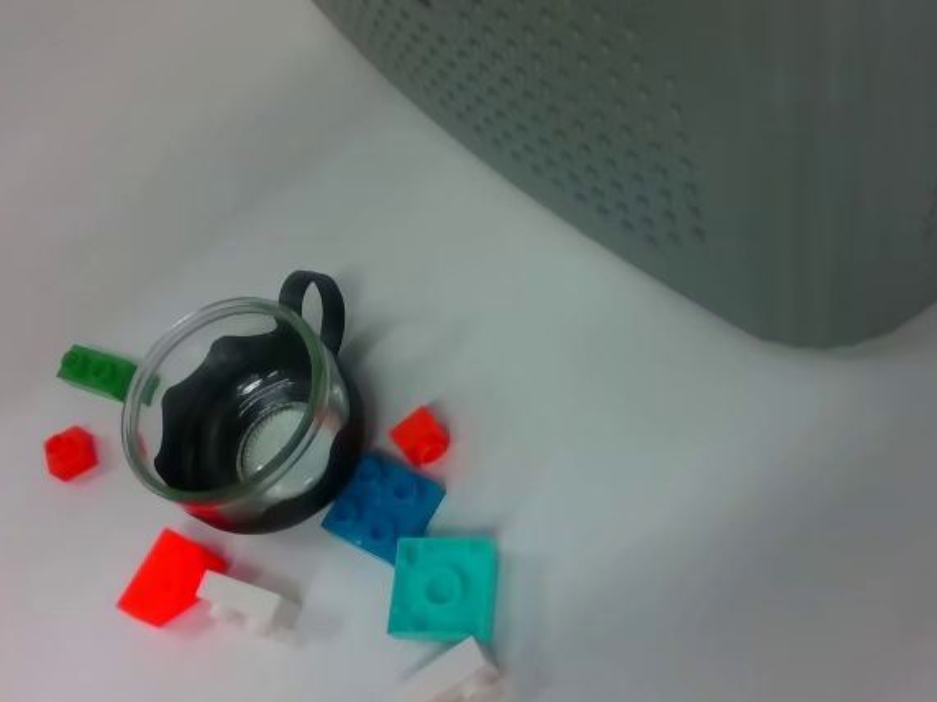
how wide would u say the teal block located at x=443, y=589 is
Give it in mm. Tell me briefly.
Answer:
The width across the teal block located at x=443, y=589 works out to 34 millimetres.
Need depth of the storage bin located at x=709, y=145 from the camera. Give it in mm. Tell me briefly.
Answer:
The depth of the storage bin located at x=709, y=145 is 236 millimetres.
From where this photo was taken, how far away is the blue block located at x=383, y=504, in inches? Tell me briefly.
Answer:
The distance from the camera to the blue block located at x=383, y=504 is 13.2 inches.
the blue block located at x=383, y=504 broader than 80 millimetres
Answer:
no
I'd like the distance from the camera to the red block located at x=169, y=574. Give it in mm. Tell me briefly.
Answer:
The z-distance from the camera to the red block located at x=169, y=574 is 346 millimetres.
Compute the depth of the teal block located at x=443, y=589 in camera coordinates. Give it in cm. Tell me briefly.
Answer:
The estimated depth of the teal block located at x=443, y=589 from the camera is 31.4 centimetres.
